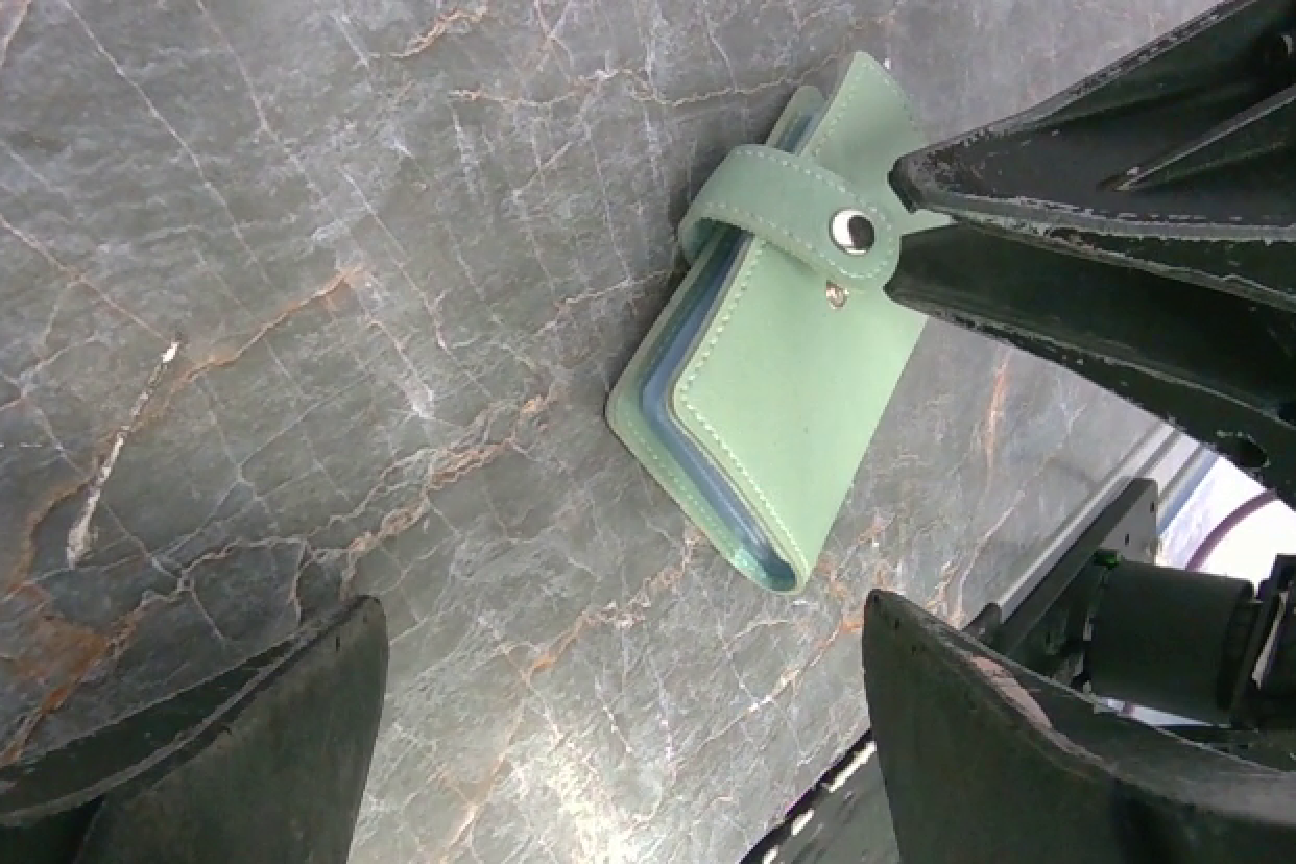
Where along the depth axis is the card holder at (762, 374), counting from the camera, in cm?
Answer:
18.4cm from the camera.
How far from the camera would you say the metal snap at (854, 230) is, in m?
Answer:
Estimated at 0.181m.
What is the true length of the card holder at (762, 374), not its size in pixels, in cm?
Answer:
It's about 11.5cm long.
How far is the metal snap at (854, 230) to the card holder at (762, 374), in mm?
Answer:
roughly 34mm
